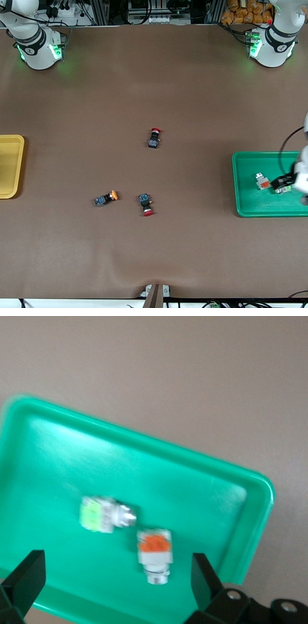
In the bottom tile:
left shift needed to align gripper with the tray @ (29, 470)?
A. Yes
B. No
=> A
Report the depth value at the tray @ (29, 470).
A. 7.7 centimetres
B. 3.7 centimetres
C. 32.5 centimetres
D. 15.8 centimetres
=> C
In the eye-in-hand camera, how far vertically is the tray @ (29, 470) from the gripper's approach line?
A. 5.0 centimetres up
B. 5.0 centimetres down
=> A
